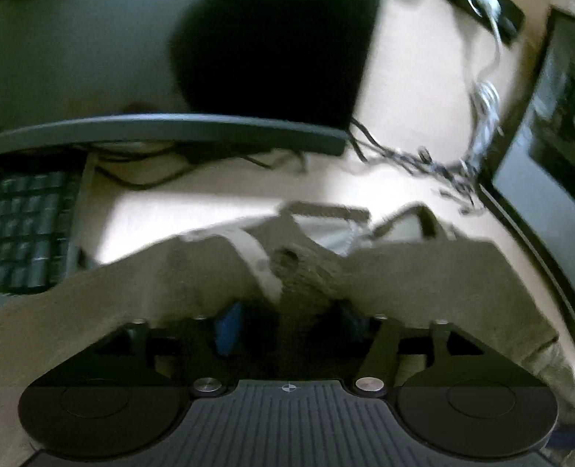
Judge whether the spot at pixel (x=365, y=370) lies more than 5.8 inches away from the camera. Return a boolean.
false
what is distance of the spot at pixel (x=127, y=92) to the camera
I need it in inches. Reply in plain English.
From the viewpoint of this photo, the spot at pixel (x=127, y=92) is 5 inches away.
Please tell me the depth of the spot at pixel (x=115, y=252) as seen from the camera. I need it in inches. Reply in plain English.
The spot at pixel (x=115, y=252) sits 8 inches from the camera.
